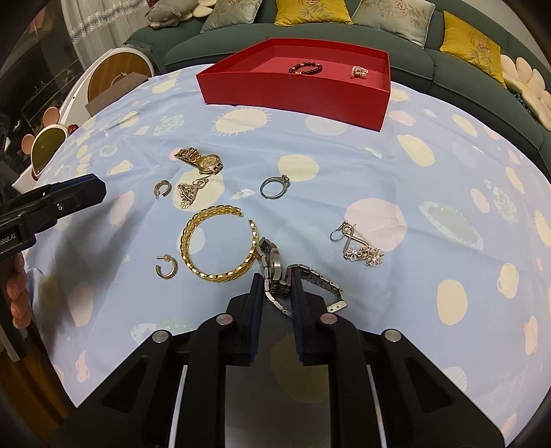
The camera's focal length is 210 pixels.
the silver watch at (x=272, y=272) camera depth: 5 inches
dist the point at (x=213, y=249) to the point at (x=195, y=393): 4 inches
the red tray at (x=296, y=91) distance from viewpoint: 8 inches
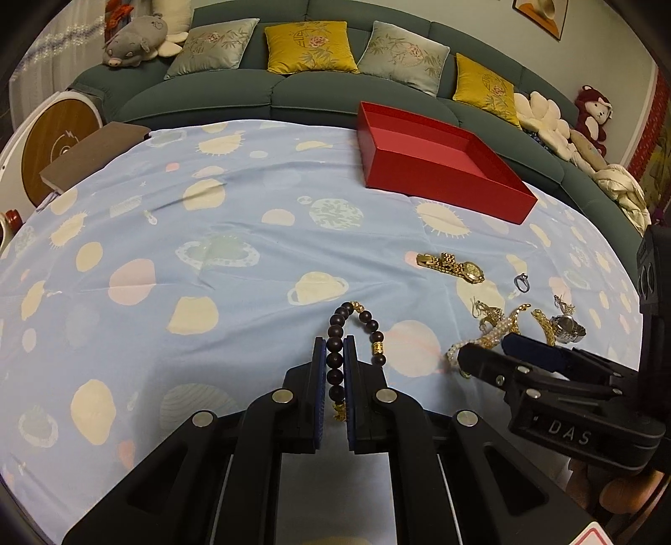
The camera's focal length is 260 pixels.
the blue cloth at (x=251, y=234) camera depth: 8 inches
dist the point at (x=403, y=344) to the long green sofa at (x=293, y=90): 36 inches
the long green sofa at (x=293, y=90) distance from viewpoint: 28 inches
